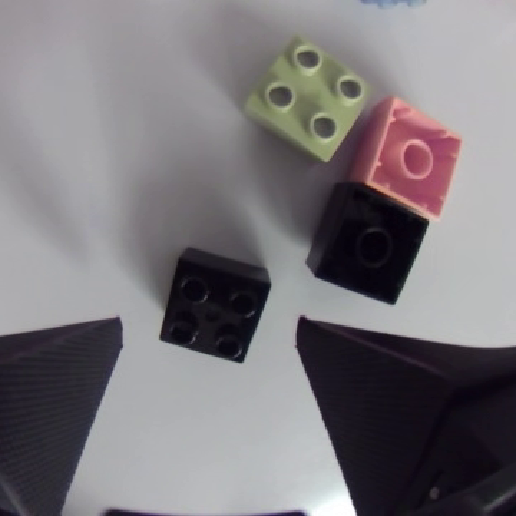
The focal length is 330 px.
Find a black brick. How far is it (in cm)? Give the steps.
Position in the image: (215, 306)
Edges: (169, 292), (260, 319)
Span in pixels = √((260 − 169)² + (319 − 292)²) = 95 px
Physical span ≈ 3.2 cm
Depth = focal length × physical span / span in pixels = 330 × 3.2 / 95 = 11.1 cm
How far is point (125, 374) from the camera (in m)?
0.136
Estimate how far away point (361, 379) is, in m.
0.067
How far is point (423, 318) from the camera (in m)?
0.119
